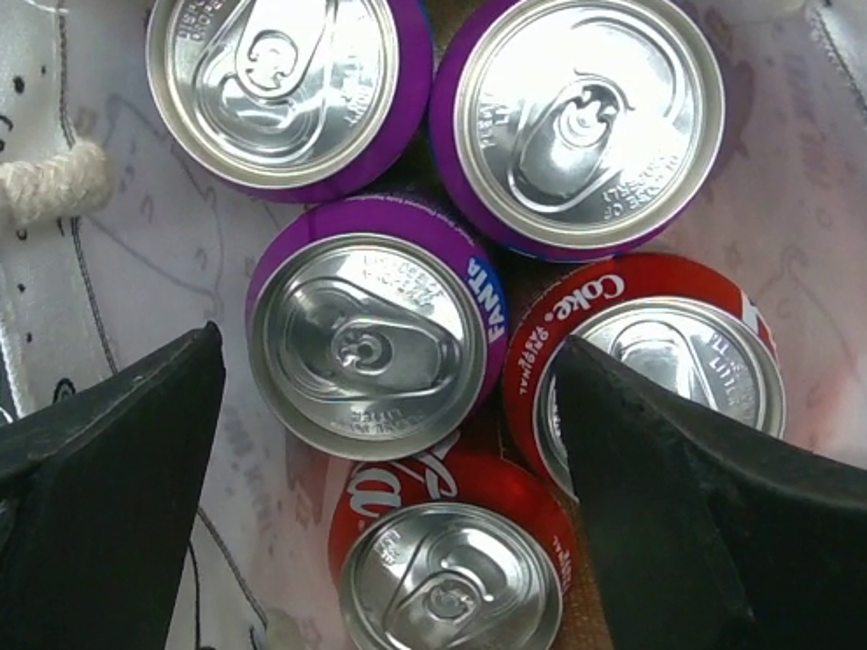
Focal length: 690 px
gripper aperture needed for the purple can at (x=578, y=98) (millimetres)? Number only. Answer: 59
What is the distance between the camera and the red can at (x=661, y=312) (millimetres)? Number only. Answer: 146
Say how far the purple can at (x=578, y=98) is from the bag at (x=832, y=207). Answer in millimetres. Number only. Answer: 63
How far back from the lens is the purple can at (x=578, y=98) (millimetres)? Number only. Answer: 137
